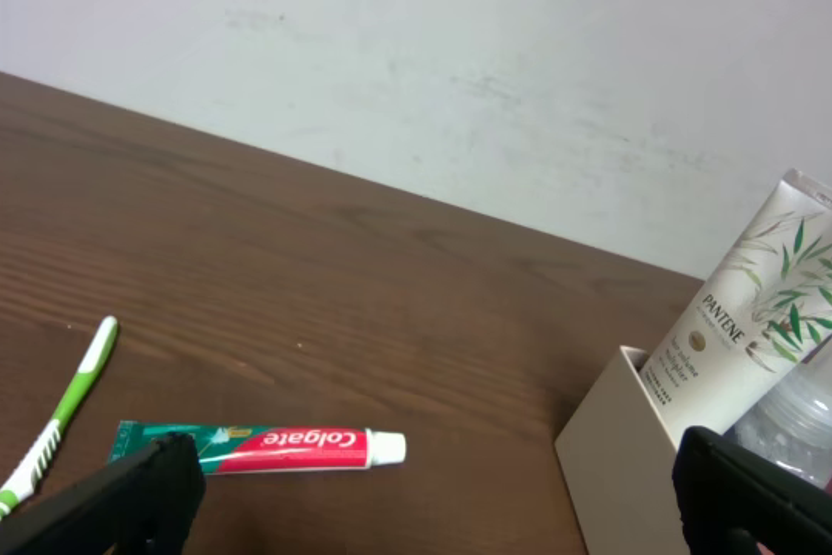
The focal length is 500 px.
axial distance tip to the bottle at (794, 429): 11cm
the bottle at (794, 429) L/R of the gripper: right
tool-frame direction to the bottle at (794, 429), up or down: down
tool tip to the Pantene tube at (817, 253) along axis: 12cm
